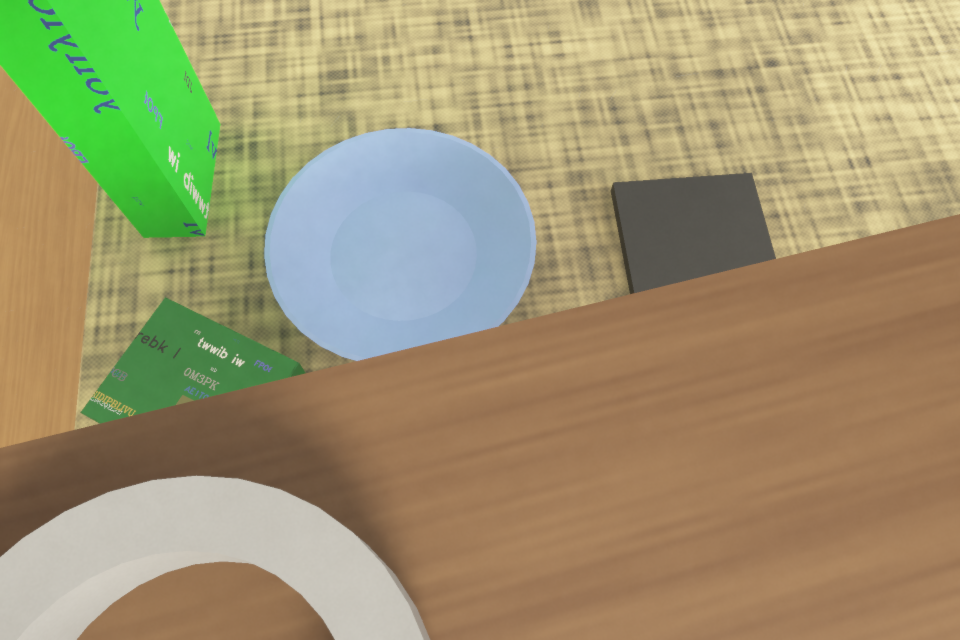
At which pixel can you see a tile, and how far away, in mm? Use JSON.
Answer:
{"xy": [689, 228], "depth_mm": 440}

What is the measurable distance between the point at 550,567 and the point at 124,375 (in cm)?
29.0

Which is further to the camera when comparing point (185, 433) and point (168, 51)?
point (168, 51)

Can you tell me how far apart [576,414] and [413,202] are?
11.34 inches

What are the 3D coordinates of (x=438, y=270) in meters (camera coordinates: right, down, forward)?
(-0.025, -0.029, 0.433)

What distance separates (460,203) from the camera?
1.474 feet

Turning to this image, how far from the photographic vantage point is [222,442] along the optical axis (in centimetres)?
18.5

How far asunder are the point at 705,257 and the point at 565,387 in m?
0.27

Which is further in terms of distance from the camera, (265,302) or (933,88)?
(933,88)

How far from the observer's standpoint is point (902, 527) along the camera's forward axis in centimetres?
17.8

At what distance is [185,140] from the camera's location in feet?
1.36

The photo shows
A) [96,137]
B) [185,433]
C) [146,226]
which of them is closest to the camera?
[185,433]

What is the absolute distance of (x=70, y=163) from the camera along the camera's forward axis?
132.7cm

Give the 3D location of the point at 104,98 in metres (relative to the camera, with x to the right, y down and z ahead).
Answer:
(-0.170, -0.100, 0.329)

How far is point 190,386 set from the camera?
377 millimetres

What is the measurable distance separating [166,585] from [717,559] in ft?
0.43

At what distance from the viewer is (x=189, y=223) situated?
430 mm

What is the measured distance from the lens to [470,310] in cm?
41.6
